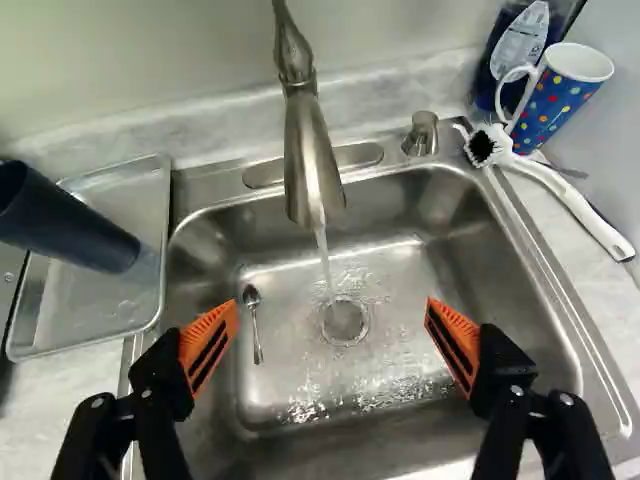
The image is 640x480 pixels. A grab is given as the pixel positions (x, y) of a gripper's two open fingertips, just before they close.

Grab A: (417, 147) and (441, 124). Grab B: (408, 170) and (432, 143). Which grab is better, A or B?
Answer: A

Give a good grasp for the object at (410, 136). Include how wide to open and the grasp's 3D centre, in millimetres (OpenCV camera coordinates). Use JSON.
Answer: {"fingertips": [[403, 125], [440, 142]], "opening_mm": 73, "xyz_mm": [160, -207, 421]}

